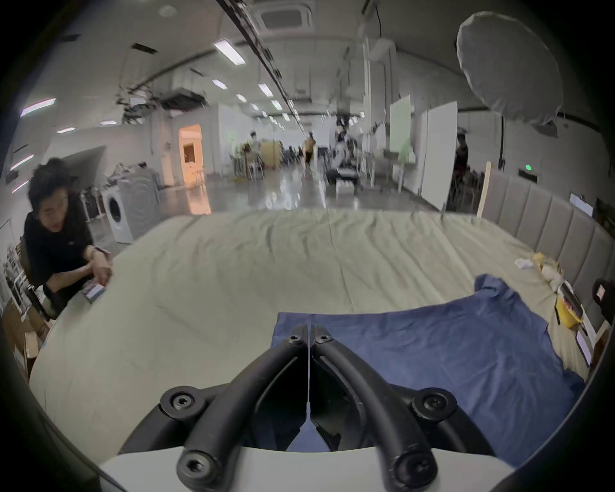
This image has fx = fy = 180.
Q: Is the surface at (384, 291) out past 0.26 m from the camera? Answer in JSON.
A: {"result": true}
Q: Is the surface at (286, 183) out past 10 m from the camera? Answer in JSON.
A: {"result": false}
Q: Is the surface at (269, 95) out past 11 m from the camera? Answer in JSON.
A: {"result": false}
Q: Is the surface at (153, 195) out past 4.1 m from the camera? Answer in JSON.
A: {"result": false}
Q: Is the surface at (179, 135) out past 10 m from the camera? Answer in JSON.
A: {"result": false}
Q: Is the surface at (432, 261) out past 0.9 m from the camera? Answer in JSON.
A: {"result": false}
